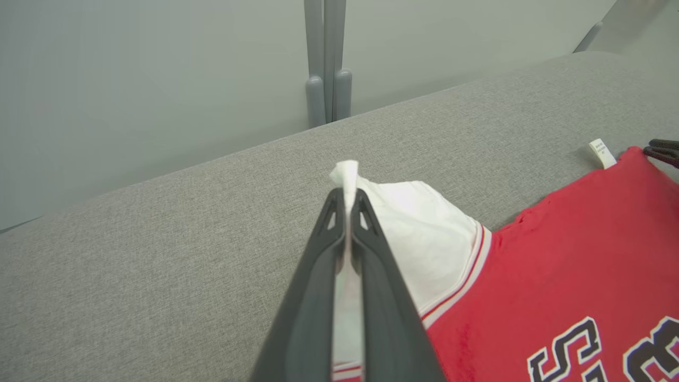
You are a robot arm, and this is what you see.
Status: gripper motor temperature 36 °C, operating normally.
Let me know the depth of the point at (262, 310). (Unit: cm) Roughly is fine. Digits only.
18
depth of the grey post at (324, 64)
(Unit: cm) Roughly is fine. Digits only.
53
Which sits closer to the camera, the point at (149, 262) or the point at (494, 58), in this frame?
point at (149, 262)
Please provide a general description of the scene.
A red and white garment lies on a grey, textured surface, with part of its white fabric between dark gripper fingers. Pale grey panels and grey upright posts stand behind the surface.
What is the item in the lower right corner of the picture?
A red garment with lettering.
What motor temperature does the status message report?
The reported motor temperature is 36 °C.
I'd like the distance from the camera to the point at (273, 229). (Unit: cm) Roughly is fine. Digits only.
22
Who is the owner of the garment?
The photo cannot reveal that.
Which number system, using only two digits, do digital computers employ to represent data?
The binary system.
